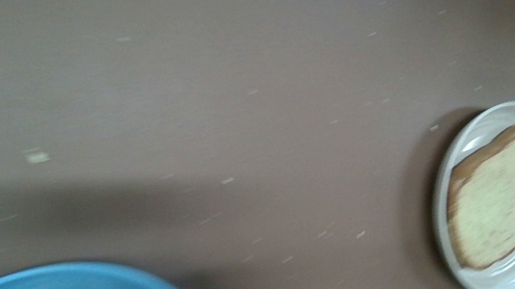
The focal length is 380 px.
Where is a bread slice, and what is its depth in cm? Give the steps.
Position in the image: (498, 194)
Endpoints: (484, 147), (508, 254)
Apparent size = sqrt((508 - 484)**2 + (254 - 147)**2) = 110 px
Physical size ~ 11.8 cm
Distance = focal length * physical size / apparent size = 380 * 11.8 / 110 = 40.8 cm
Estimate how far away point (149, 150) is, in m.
0.260
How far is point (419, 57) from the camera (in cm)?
34.8
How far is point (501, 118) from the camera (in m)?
0.378
